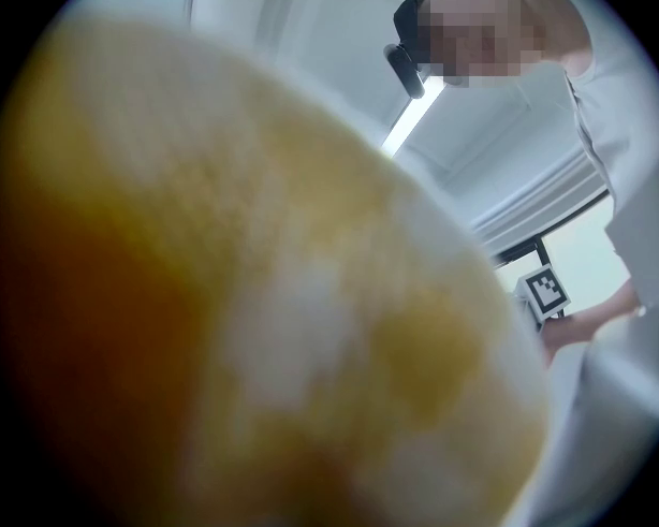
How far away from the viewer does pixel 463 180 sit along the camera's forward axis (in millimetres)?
1985

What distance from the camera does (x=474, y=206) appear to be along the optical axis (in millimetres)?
1798

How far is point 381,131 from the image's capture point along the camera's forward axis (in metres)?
1.74

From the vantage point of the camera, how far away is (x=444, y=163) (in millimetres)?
2028

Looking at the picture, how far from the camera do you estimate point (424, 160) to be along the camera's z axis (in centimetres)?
204.6

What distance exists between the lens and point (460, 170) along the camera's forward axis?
203.4cm

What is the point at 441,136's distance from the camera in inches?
68.54

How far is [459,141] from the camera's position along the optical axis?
5.622ft
